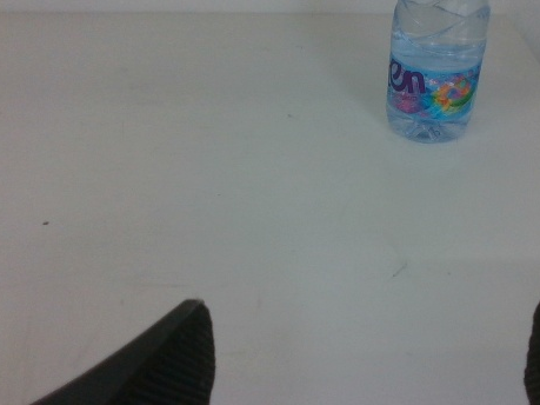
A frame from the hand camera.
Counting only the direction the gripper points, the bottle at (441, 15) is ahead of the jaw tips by 0.257 metres.
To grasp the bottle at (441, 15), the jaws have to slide right.
